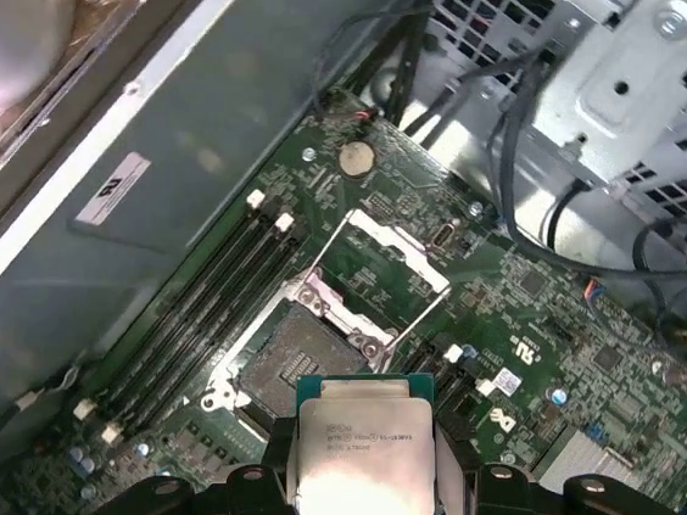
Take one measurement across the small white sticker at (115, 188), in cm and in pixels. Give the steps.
Actual size ≈ 3.0 cm
Endpoints: (86, 223), (141, 157)
Size in pixels = sqrt((141 - 86)^2 + (223 - 157)^2) = 86 px
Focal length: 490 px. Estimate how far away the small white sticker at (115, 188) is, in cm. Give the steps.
Distance = focal length * actual size / size in pixels = 490 * 3.0 / 86 = 17.1 cm
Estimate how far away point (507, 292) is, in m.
0.27
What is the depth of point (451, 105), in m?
0.30
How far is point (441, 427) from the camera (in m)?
0.15
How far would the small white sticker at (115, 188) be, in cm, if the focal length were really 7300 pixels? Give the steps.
Distance = focal length * actual size / size in pixels = 7300 * 3.0 / 86 = 254.7 cm
